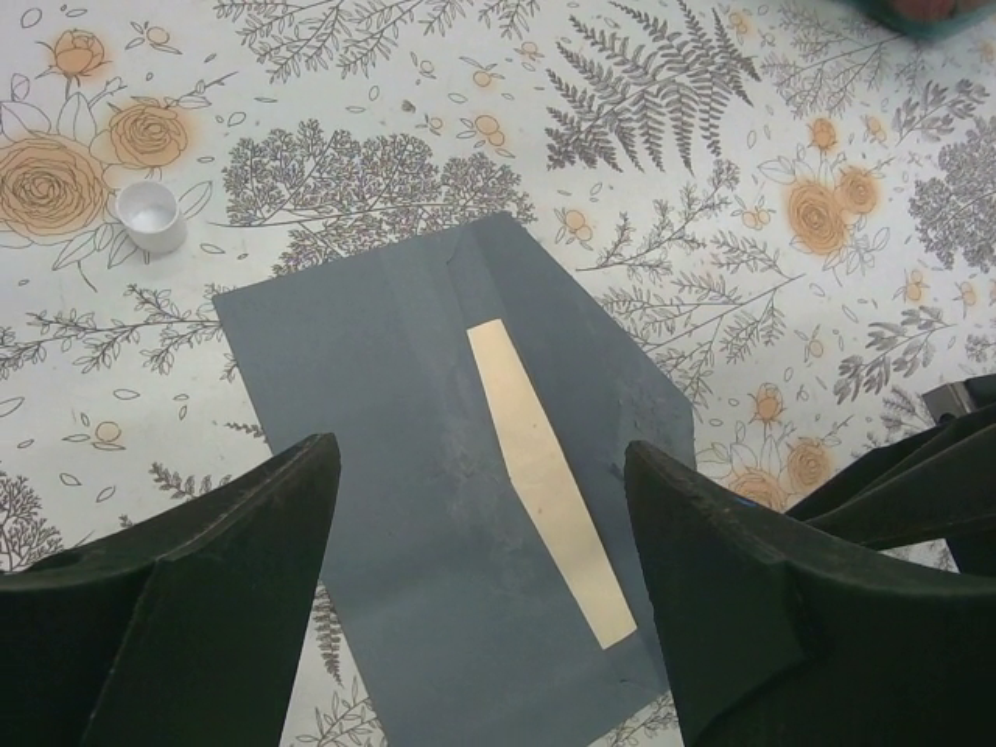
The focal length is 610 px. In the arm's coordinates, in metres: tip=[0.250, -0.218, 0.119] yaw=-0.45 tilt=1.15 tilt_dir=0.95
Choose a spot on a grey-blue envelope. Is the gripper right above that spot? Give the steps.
Grey-blue envelope: pixel (391, 469)
Where the gripper would land: (391, 481)
Gap right in the picture: about 0.000 m
Gap up in the picture: about 0.004 m
Picture right, in the arm's axes = (cos(yaw), sin(yaw)) = (cos(-0.45), sin(-0.45)) = (0.900, -0.435)
Picture up, in the arm's axes = (-sin(yaw), cos(yaw)) = (0.435, 0.900)
Move = gap right * picture right + gap up * picture up = 0.000 * (0.900, -0.435) + 0.004 * (0.435, 0.900) = (0.002, 0.004) m
Target = tip + move = (0.250, -0.218) + (0.002, 0.004) = (0.252, -0.214) m
Length of the move = sqrt(0.002^2 + 0.004^2) = 0.004 m
Lined up (within 0.02 m)? 0.004 < 0.02, so yes
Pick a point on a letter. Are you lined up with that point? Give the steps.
Letter: pixel (545, 469)
Where the gripper would land: (391, 481)
Gap right in the picture: about 0.065 m
Gap up in the picture: about 0.007 m
Picture right, in the arm's axes = (cos(yaw), sin(yaw)) = (cos(-0.45), sin(-0.45)) = (0.900, -0.435)
Picture up, in the arm's axes = (-sin(yaw), cos(yaw)) = (0.435, 0.900)
Move = gap right * picture right + gap up * picture up = 0.065 * (0.900, -0.435) + 0.007 * (0.435, 0.900) = (0.062, -0.022) m
Target = tip + move = (0.250, -0.218) + (0.062, -0.022) = (0.312, -0.240) m
Length of the move = sqrt(0.062^2 + (-0.022)^2) = 0.066 m
Lined up (within 0.02 m)? 0.066 >= 0.02, so no
